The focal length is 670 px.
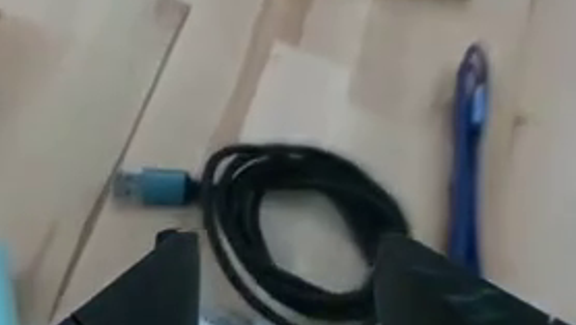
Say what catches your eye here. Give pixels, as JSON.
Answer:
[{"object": "black coiled cable", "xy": [301, 237]}]

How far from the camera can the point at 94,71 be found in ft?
0.97

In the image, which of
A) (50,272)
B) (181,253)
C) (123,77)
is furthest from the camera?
(123,77)

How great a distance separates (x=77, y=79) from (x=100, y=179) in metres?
0.05

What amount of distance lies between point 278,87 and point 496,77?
12.5 cm

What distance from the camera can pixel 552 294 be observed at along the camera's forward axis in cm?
31.7

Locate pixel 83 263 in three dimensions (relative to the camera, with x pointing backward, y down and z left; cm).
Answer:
(-25.8, 4.0, 8.0)

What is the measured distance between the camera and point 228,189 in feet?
0.89

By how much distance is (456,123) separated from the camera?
0.34 metres

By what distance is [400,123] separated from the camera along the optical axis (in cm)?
33.6

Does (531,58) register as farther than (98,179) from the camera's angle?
Yes

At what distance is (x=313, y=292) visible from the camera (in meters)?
0.26

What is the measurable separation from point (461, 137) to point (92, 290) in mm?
186

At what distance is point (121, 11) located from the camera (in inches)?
12.42

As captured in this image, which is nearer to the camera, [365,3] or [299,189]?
[299,189]

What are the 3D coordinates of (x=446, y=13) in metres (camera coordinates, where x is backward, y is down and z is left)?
(-0.379, -0.083, -0.087)

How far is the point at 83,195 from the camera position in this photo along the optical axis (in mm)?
270

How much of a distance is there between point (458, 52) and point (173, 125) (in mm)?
165
